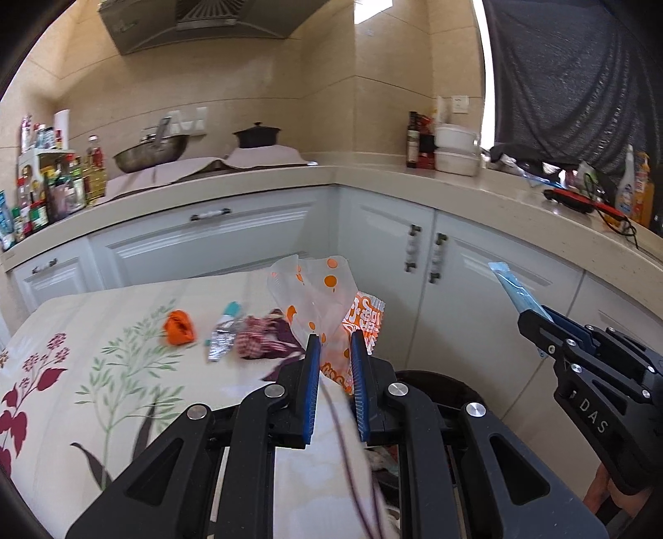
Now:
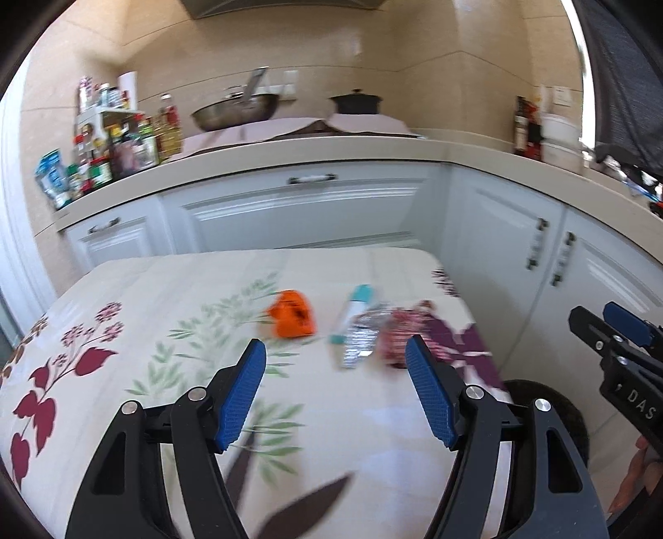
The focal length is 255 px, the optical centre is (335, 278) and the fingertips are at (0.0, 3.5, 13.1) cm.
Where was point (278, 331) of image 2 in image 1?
[169, 340]
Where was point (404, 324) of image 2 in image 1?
[252, 327]
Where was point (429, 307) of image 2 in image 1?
[279, 313]
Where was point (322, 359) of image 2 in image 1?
[198, 356]
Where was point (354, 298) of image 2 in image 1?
[225, 312]
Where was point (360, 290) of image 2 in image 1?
[231, 306]
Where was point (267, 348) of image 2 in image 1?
[164, 352]
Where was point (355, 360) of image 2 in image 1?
[217, 355]
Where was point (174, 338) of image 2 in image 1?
[105, 353]
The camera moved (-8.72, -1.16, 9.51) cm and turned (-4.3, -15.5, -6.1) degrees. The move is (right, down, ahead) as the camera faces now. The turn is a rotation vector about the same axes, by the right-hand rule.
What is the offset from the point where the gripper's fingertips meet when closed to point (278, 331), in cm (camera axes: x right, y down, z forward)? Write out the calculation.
Match in image 1: (169, 340)
Lens distortion: too large to triangulate
Depth: about 23.3 cm
Right of the camera: about -5.4 cm
Down from the camera: about 5.1 cm
From the fingertips = (right, down, depth) - fingertips = (-5.4, 5.1, 23.3) - (0.0, 3.5, 13.1) = (-5.4, 1.6, 10.2) cm
Between the fingers? no
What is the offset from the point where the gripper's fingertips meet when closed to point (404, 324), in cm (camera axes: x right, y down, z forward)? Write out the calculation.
Match in image 1: (252, 327)
Lens distortion: too large to triangulate
Depth: about 22.5 cm
Right of the camera: about 6.3 cm
Down from the camera: about 4.2 cm
From the fingertips = (right, down, depth) - fingertips = (6.3, 4.2, 22.5) - (0.0, 3.5, 13.1) = (6.3, 0.7, 9.4) cm
Between the fingers? no
